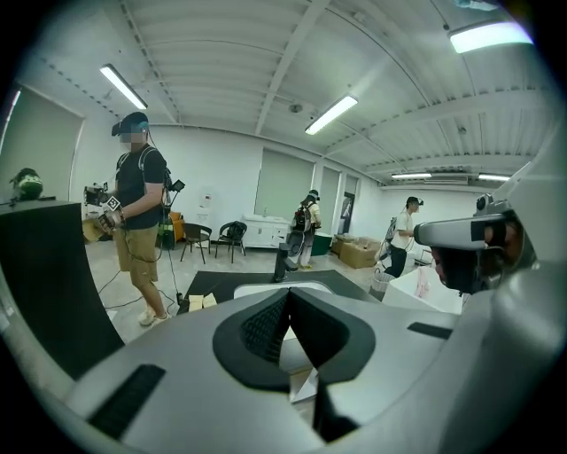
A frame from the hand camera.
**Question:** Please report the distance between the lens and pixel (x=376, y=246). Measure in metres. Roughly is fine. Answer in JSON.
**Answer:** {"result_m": 2.87}

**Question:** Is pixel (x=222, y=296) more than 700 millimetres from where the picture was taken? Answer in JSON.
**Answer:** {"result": false}

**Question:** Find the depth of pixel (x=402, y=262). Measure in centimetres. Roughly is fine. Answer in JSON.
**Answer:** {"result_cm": 166}

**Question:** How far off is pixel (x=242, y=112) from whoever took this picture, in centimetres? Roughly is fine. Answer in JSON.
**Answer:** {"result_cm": 209}

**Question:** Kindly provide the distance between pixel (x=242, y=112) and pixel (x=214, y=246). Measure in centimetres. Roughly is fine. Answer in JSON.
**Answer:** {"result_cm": 288}

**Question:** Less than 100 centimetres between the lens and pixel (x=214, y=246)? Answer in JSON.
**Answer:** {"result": false}

